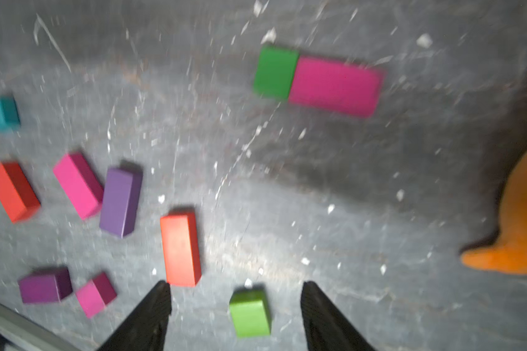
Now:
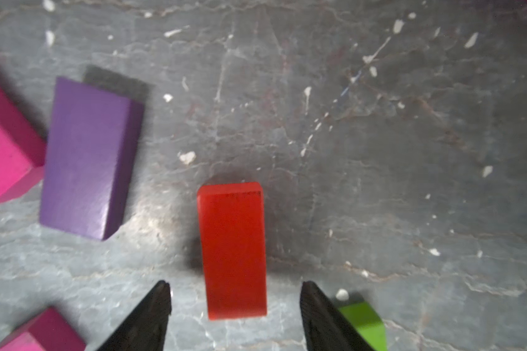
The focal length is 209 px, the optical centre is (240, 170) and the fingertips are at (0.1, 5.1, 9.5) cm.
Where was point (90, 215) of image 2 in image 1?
[118, 226]
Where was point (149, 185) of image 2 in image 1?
[144, 212]
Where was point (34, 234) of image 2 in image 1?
[98, 235]
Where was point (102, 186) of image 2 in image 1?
[122, 213]
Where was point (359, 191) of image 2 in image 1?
[249, 219]
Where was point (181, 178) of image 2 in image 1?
[159, 209]
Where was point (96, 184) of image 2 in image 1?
[121, 212]
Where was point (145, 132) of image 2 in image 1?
[143, 187]
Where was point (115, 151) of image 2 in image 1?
[127, 197]
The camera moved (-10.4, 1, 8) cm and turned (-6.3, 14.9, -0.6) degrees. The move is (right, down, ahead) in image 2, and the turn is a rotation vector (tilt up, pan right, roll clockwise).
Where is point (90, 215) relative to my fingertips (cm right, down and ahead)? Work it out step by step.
In image 1: (118, 226)
Lens distortion: small
Corrected for the turn = (118, 226) rotated by (6.3, -14.9, 0.6) degrees = (34, 210)
Disparity in x = 34 − 90 = -56 px
Pixels from centre = 34 − 240 = -206 px
Depth = (focal length × move right − pixels from centre × move ahead) / disparity = (209 × (-10.4) − (-206) × 8) / (-56) = (-2173.6 − (-1648)) / (-56) = -525.6 / (-56) = 9.4 cm
Right of the camera ≈ -6.8 cm
Down from the camera ≈ 1.8 cm
From the fingertips = (right, down, depth) − fingertips = (-6.8, 1.8, 9.4) − (0.1, 5.1, 9.5) = (-6.9, -3.3, -0.1) cm
Is that point where the fingertips would close? no
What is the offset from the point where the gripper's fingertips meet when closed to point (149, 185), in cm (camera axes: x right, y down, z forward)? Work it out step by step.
In image 1: (144, 212)
Lens distortion: small
Corrected for the turn = (144, 212) rotated by (6.3, -14.9, 0.6) degrees = (69, 192)
Disparity in x = 69 − 149 = -80 px
Pixels from centre = 69 − 240 = -171 px
Depth = (focal length × move right − pixels from centre × move ahead) / disparity = (209 × (-10.4) − (-171) × 8) / (-80) = (-2173.6 − (-1368)) / (-80) = -805.6 / (-80) = 10.1 cm
Right of the camera = (x − centre x) × depth / focal length = (149 − 240) × 10.1 / 209 = -4.4 cm
Down from the camera = (y − centre y) × depth / focal length = (185 − 170) × 10.1 / 209 = 0.7 cm
From the fingertips = (right, down, depth) − fingertips = (-4.4, 0.7, 10.1) − (0.1, 5.1, 9.5) = (-4.5, -4.4, 0.6) cm
Is that point where the fingertips would close? no
